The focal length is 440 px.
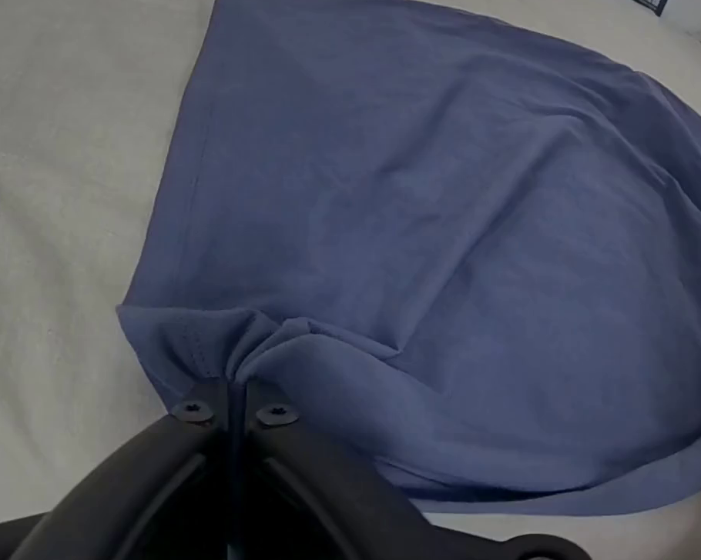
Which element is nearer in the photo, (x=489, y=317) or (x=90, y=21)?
(x=489, y=317)

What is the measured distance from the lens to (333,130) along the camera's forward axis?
259 millimetres

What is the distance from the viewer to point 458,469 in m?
0.18

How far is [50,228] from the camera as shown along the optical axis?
0.17 metres

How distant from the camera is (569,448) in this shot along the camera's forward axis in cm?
20.0

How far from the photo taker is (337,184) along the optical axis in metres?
0.24

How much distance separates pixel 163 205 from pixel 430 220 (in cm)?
14.3

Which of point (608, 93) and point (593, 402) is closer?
point (593, 402)

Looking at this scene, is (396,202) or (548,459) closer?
(548,459)

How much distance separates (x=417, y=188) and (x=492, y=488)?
6.47 inches

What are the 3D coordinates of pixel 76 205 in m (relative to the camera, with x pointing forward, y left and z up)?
(0.184, 0.134, 0.033)

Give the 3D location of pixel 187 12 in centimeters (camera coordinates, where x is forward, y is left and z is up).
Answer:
(29.1, 12.6, 21.6)

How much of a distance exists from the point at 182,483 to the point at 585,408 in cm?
21.3

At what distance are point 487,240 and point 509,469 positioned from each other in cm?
12.3

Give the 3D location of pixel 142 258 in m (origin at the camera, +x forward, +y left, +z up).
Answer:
(0.181, 0.093, 0.007)

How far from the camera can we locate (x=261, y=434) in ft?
0.29

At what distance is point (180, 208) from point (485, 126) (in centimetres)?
22.6

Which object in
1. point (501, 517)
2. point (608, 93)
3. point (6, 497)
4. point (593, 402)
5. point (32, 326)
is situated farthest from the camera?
point (608, 93)

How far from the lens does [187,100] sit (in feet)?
0.78

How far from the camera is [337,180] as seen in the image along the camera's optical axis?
0.783 ft

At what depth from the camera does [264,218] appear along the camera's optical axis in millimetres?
213

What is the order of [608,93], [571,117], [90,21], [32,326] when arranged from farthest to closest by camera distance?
[608,93] → [571,117] → [90,21] → [32,326]
